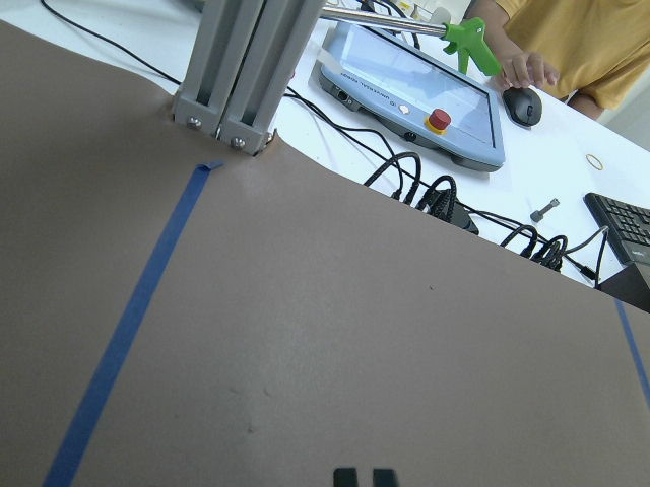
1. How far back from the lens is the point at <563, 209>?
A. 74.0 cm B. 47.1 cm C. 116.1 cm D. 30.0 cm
A.
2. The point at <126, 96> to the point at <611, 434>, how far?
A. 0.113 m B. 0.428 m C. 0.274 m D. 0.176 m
B.
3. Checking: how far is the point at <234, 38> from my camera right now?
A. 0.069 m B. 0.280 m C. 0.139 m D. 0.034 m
B.
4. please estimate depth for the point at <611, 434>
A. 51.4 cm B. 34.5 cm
B.
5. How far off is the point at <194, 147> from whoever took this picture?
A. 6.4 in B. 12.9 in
B.
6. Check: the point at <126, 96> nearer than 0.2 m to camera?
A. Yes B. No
B.
